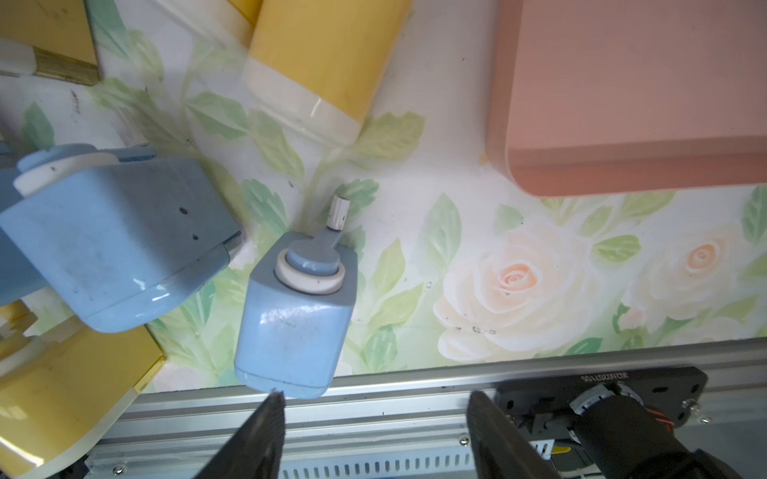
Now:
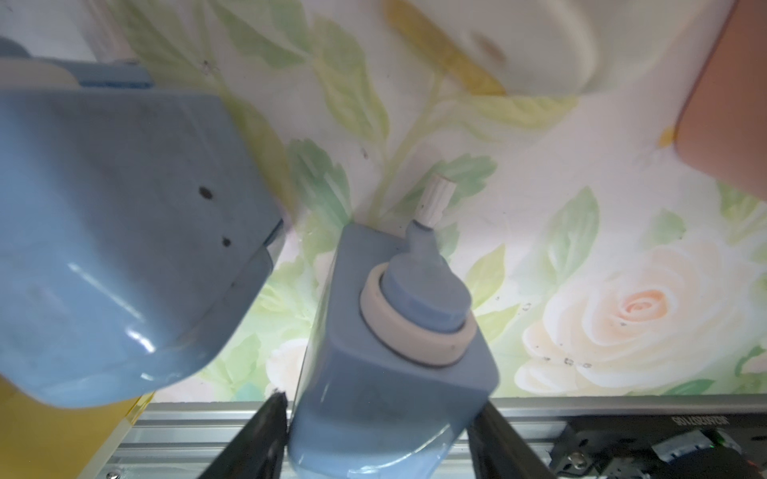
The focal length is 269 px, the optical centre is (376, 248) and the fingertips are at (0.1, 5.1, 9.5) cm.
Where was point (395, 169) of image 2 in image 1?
[312, 192]
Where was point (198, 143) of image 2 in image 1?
[180, 184]
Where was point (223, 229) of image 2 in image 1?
[193, 230]
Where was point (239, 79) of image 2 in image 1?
[208, 147]
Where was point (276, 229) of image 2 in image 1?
[234, 236]
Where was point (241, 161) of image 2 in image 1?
[209, 195]
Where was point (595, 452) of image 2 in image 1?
[524, 414]
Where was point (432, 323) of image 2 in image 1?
[316, 272]
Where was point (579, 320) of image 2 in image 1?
[472, 293]
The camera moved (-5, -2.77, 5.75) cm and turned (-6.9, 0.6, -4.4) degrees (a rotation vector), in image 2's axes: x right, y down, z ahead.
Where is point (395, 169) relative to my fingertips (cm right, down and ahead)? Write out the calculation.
Match in image 1: (312, 192)
Lens distortion: small
Corrected for the turn = (312, 192) rotated by (6.9, -0.6, 4.4) degrees = (313, 152)
Parallax in x = 313 - 395 = -82 px
Pixels from centre = 313 - 376 = -63 px
Depth = (focal length * move right - pixels from centre * move ahead) / parallax = (269 * (-5) - (-63) * 5.75) / (-82) = (-1345 - (-362.25)) / (-82) = -982.75 / (-82) = 12.0 cm
Right of the camera ≈ 0.8 cm
Down from the camera ≈ -3.3 cm
From the fingertips = (right, down, depth) - fingertips = (0.8, -3.3, 12.0) - (0.1, 5.1, 9.5) = (0.7, -8.4, 2.5) cm
Between the fingers? no
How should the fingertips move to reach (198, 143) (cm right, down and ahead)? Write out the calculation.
Match in image 1: (180, 184)
Lens distortion: small
Corrected for the turn = (180, 184) rotated by (6.9, -0.6, 4.4) degrees = (175, 132)
Parallax in x = 175 - 198 = -23 px
Pixels from centre = 175 - 376 = -201 px
Depth = (focal length * move right - pixels from centre * move ahead) / parallax = (269 * (-5) - (-201) * 5.75) / (-23) = (-1345 - (-1155.75)) / (-23) = -189.25 / (-23) = 8.2 cm
Right of the camera ≈ -5.4 cm
Down from the camera ≈ -3.0 cm
From the fingertips = (right, down, depth) - fingertips = (-5.4, -3.0, 8.2) - (0.1, 5.1, 9.5) = (-5.5, -8.1, -1.3) cm
Between the fingers? no
